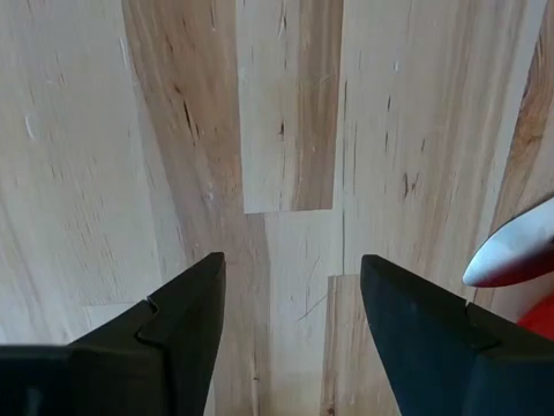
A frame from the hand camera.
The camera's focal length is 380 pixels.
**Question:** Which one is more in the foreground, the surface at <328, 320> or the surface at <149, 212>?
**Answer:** surface at <149, 212>

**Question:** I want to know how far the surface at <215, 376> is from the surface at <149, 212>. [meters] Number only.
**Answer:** 0.113

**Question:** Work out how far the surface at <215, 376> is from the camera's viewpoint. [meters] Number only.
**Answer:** 0.224

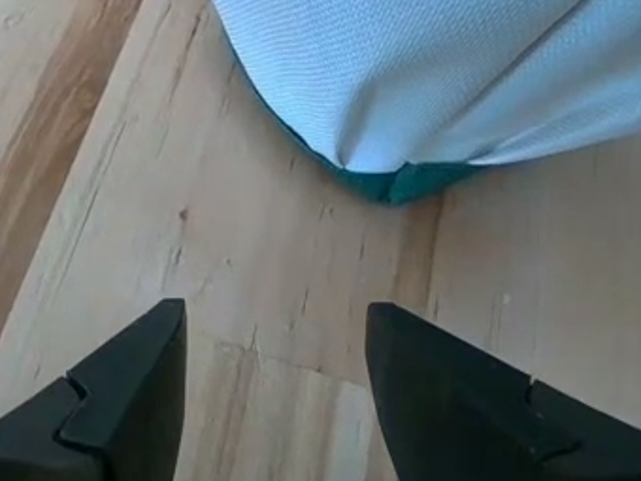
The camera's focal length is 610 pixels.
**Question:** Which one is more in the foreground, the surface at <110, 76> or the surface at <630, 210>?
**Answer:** surface at <110, 76>

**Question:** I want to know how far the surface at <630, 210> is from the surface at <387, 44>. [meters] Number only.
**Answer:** 0.122

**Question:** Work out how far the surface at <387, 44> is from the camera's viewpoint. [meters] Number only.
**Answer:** 0.118

